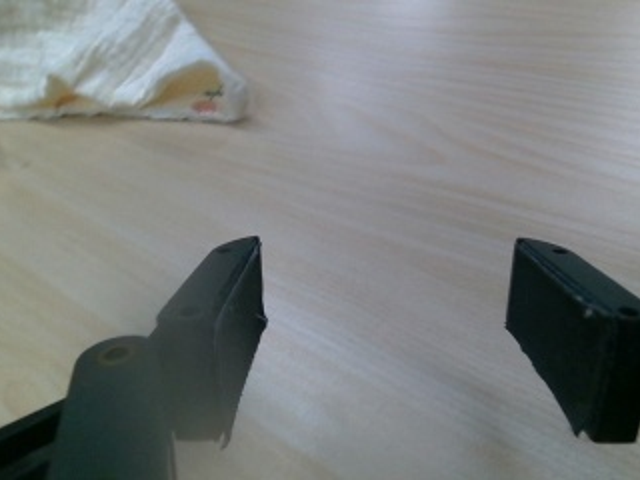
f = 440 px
Input: What is the distance between the camera and the spot at pixel (101, 95)?
Output: ~26 cm
Input: So how far away from us is the spot at pixel (195, 79) in this picture?
Output: ~24 cm
Input: whats closer to the camera the spot at pixel (533, 337) or the spot at pixel (587, 57)
Output: The spot at pixel (533, 337)
